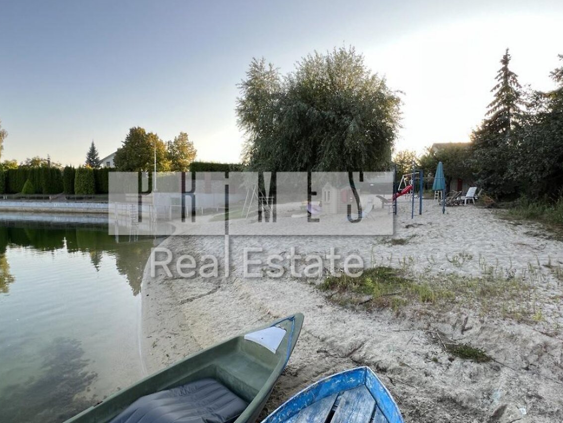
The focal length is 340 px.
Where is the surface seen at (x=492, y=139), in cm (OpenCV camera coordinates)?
(1200, -408, 2099)

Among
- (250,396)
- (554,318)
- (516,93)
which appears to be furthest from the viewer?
(516,93)

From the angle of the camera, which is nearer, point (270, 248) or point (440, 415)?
point (440, 415)

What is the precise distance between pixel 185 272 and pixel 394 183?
393 inches

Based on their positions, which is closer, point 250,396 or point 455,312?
point 250,396

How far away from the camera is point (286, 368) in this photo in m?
4.68

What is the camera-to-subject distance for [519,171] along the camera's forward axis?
45.8 feet

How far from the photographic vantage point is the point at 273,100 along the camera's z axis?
57.3 feet

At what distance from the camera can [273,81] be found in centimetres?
1966

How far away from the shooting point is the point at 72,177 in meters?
36.0

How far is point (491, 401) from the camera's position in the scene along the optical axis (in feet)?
12.5

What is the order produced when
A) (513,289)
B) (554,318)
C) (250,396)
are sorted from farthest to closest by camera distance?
1. (513,289)
2. (554,318)
3. (250,396)

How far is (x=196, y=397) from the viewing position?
3.18m

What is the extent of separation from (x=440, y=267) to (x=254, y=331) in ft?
17.0

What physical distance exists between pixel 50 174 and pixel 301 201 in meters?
30.4

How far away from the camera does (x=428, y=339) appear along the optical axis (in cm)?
498

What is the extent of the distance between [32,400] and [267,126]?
15.2 m

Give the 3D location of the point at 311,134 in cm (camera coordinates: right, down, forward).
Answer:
(131, -361, 1654)

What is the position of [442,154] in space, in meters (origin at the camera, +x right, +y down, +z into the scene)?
(13.42, -4.75, 30.41)

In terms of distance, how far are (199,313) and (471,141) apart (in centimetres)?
2698

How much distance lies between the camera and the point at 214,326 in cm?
636

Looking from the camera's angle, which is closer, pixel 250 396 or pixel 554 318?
pixel 250 396

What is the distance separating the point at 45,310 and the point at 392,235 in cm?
1023
